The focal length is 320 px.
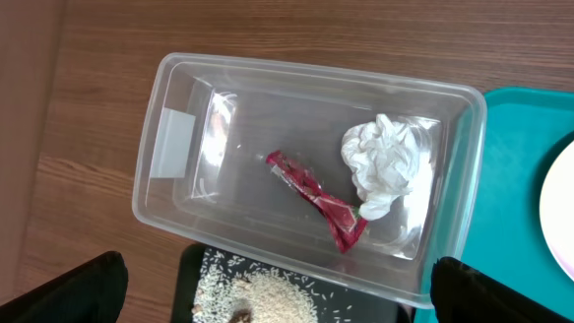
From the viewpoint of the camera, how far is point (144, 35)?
481 mm

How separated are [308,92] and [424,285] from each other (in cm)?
24.6

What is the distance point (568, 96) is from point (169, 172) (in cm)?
43.0

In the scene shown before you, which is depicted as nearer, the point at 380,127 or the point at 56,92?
the point at 380,127

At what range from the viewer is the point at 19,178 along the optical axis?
1.673 feet

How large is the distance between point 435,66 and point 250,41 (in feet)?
0.77

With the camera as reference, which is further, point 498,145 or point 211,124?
point 211,124

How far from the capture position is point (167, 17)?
1.542ft

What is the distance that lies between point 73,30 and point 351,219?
54.2cm

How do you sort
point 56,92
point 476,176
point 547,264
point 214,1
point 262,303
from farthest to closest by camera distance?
point 56,92 → point 214,1 → point 262,303 → point 547,264 → point 476,176

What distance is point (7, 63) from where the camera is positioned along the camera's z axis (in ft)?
1.53

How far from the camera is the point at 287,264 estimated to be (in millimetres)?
304

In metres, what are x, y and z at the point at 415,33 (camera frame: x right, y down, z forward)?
(0.150, -0.148, 0.370)

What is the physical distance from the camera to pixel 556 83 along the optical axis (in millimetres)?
330

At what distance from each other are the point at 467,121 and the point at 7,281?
712 mm

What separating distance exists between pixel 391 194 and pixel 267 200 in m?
0.16

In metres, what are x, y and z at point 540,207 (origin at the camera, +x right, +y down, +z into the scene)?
(0.243, 0.044, 0.310)

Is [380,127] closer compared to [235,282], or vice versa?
[380,127]

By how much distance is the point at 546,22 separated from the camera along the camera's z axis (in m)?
0.33

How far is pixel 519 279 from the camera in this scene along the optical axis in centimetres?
33.0

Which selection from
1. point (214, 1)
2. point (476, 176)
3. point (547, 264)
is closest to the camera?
point (476, 176)

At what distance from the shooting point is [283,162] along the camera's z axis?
0.36m

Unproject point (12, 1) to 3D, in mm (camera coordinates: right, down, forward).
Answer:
(-410, -239, 461)
